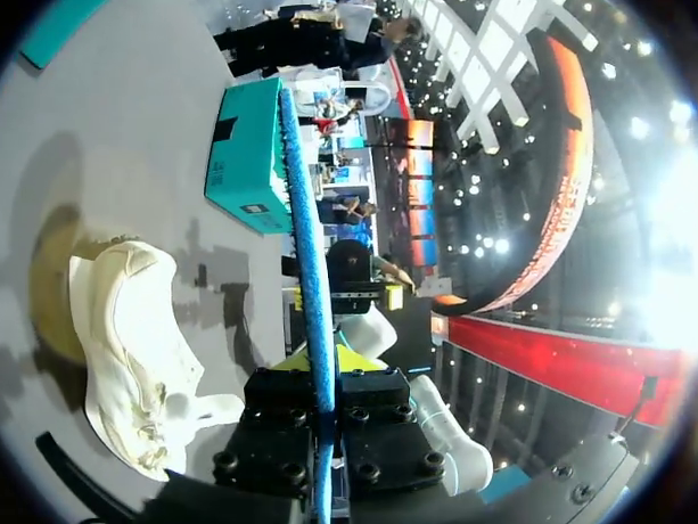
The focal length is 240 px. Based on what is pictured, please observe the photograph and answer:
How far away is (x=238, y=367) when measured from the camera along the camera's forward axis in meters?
0.497

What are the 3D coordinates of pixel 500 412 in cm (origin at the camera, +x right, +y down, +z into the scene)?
(399.8, 392.6, 442.0)

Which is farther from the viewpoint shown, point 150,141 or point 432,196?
point 432,196

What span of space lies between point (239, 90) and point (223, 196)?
0.902 feet

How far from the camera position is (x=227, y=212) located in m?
0.501

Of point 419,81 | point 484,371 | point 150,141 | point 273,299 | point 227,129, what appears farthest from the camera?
point 419,81

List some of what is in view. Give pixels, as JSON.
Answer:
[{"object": "insole", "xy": [306, 238]}]

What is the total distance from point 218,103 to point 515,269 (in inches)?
220.29

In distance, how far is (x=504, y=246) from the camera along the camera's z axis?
15.832 ft

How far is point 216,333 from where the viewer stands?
0.420 meters

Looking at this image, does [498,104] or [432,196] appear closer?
[498,104]

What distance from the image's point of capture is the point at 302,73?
464.9cm

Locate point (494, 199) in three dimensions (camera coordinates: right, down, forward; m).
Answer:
(3.676, -1.529, 5.112)

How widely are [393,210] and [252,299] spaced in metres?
7.066

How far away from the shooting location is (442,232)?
7102 mm

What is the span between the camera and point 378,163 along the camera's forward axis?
7258 millimetres

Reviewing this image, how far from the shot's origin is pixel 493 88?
11.922 feet

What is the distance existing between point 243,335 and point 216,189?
36.2 cm
